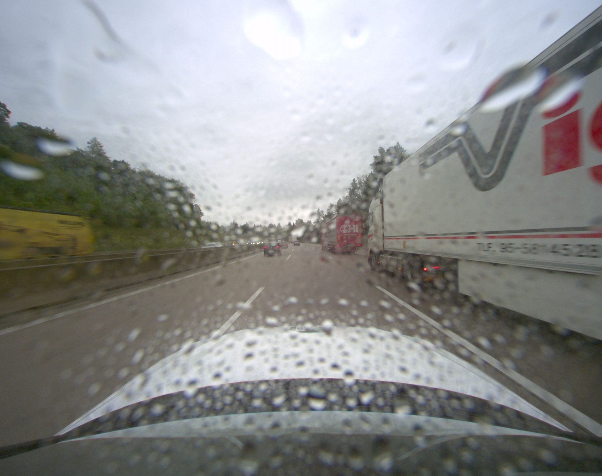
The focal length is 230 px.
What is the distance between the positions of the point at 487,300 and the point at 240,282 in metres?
7.32

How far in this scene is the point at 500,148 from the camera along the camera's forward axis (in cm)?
373

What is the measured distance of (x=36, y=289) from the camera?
19.0 feet

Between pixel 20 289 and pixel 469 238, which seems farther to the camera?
pixel 20 289

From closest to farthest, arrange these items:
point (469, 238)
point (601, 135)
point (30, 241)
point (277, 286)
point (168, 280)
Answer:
point (601, 135) < point (469, 238) < point (277, 286) < point (168, 280) < point (30, 241)

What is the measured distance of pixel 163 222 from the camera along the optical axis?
6269 centimetres

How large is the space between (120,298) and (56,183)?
216 ft

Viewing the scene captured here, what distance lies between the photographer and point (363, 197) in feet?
72.1

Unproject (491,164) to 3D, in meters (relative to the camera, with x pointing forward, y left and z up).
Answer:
(3.91, -3.30, 1.25)

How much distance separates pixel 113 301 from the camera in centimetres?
627

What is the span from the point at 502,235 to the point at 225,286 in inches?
299

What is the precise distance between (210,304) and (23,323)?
3.42 meters

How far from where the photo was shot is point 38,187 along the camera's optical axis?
137 ft

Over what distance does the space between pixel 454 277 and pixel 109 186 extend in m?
91.1

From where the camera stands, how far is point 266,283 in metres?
8.40

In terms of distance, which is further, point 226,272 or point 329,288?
point 226,272

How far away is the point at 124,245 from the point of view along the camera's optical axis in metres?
39.2

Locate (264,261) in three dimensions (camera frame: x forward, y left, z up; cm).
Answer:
(1793, 283, -179)

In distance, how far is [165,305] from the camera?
5713 millimetres

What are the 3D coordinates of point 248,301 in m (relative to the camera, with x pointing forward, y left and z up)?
(5.91, 1.33, -1.61)

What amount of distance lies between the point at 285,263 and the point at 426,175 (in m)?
11.0

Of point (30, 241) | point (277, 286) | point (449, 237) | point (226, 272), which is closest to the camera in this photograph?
point (449, 237)

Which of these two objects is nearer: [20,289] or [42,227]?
[20,289]
